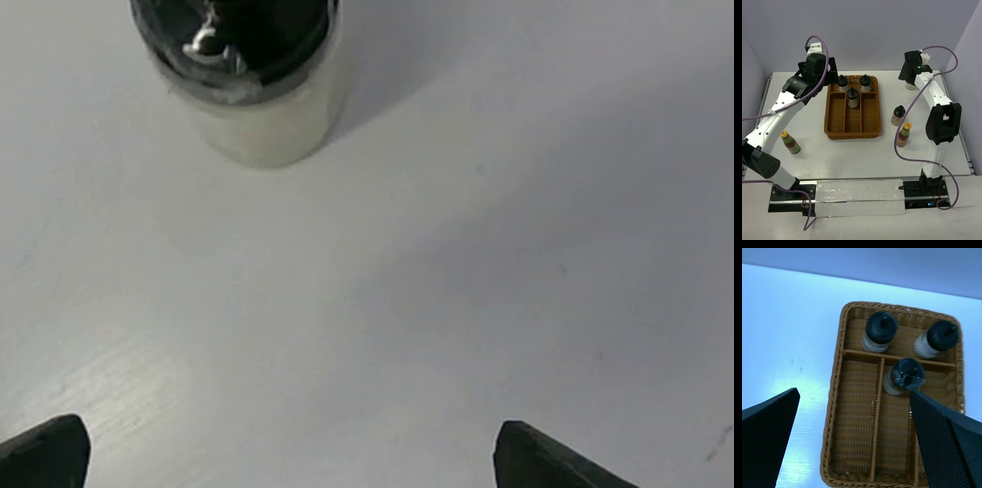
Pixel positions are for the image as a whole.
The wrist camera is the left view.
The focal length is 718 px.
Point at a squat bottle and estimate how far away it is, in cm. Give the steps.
Location: (239, 24)
Edges: (144, 41), (339, 41)
Span in the image = 339 − 144 = 195 px
Physical span ≈ 5.5 cm
Distance = focal length × physical span / span in the image = 718 × 5.5 / 195 = 20.3 cm
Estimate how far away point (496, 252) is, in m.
0.30
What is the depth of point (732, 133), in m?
0.30
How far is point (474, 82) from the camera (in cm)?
29.8
